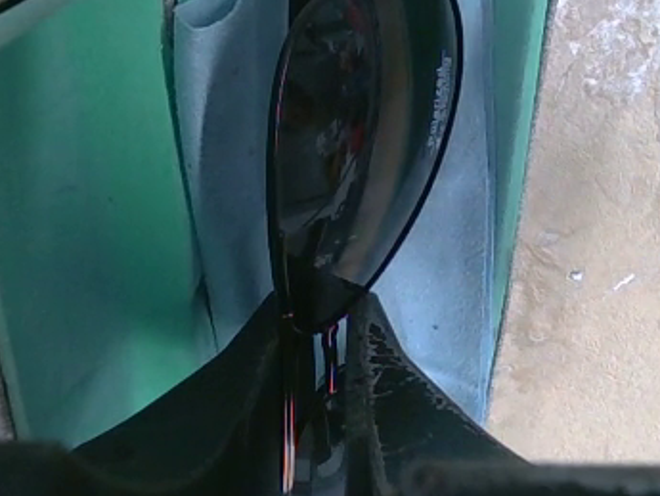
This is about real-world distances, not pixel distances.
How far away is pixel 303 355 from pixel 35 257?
0.062 metres

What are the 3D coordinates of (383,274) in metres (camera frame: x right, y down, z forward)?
(0.011, 0.005, 0.159)

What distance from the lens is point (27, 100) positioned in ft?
0.246

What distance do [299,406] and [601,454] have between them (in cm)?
11.6

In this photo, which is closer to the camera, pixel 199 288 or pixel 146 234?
pixel 146 234

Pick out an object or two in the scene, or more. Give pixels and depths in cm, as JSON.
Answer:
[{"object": "light-blue cloth", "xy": [450, 274], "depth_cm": 15.8}]

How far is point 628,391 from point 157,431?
0.504ft

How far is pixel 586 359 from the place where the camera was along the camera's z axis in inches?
7.55

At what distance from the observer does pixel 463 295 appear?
6.31 inches

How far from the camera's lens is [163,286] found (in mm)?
125

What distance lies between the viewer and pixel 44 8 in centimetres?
7.7

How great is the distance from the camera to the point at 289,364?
0.130m

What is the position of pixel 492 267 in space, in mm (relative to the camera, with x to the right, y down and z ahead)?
(35, 4, 157)

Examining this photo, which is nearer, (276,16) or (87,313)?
(87,313)

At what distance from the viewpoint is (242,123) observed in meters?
0.124

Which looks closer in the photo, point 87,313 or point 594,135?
point 87,313

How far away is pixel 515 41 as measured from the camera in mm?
138

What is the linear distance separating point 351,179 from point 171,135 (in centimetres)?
3.1
